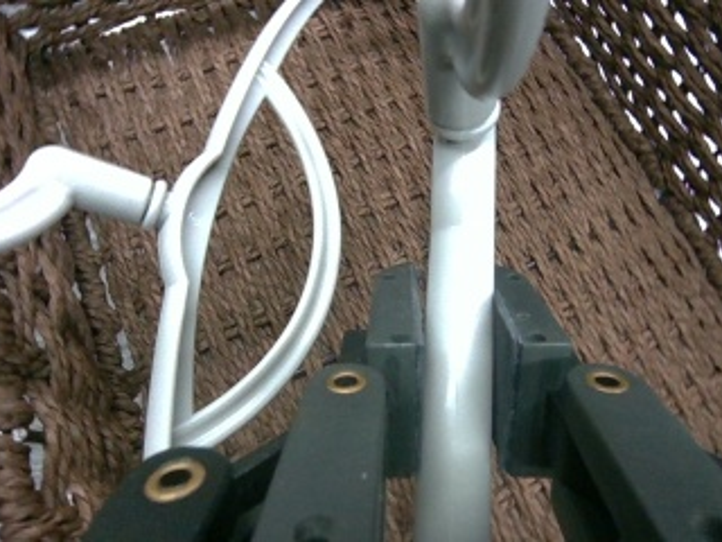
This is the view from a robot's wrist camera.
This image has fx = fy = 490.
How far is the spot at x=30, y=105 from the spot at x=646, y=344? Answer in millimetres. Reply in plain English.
The spot at x=30, y=105 and the spot at x=646, y=344 sit about 274 millimetres from each other.

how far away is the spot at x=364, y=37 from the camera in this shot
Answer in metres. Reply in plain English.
In this image, the depth of the spot at x=364, y=37 is roughly 0.246 metres.

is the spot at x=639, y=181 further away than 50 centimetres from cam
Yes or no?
no

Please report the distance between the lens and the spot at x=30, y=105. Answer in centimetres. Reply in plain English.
The distance between the lens and the spot at x=30, y=105 is 21.5 centimetres.

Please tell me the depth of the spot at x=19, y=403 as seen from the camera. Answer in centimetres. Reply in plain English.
The spot at x=19, y=403 has a depth from the camera of 13.0 centimetres.

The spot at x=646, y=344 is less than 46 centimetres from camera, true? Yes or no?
yes

